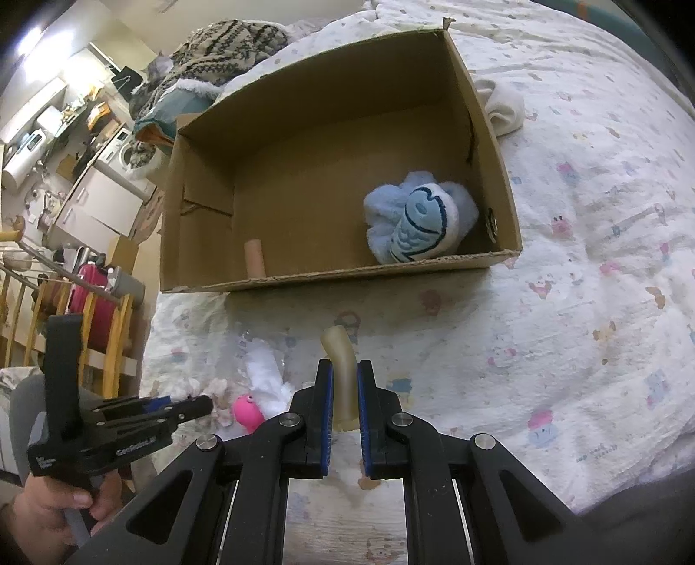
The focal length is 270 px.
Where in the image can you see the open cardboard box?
[304,278]

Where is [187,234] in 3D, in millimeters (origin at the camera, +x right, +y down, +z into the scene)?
(-164, -69, 236)

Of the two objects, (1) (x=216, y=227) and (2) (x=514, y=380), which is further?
(1) (x=216, y=227)

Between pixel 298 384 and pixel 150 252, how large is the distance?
1.982 meters

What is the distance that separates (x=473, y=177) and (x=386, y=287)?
124 mm

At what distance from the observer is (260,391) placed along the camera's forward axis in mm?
183

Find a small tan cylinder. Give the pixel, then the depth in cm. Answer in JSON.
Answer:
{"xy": [254, 259], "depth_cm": 27.5}

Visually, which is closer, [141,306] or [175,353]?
[175,353]

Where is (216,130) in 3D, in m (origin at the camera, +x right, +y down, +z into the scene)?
(-0.141, -0.186, 0.222)

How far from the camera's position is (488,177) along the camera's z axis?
0.142m

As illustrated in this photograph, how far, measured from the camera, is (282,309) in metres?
0.245

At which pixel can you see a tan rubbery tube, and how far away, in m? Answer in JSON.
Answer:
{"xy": [341, 361], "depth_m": 0.120}

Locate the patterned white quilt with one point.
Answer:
[587, 261]

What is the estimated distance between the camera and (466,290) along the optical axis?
195 mm

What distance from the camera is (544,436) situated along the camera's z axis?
0.125 meters

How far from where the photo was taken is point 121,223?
6.028 feet

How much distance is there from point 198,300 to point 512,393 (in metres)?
0.332

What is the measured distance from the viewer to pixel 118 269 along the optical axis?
118.1cm

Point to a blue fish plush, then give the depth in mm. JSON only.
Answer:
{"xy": [419, 224], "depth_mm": 162}

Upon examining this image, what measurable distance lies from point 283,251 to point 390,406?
21.8 cm

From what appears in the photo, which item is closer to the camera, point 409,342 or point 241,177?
point 409,342

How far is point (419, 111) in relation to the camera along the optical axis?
215 millimetres

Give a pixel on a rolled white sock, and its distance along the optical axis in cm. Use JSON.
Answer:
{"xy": [504, 109], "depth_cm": 18.5}
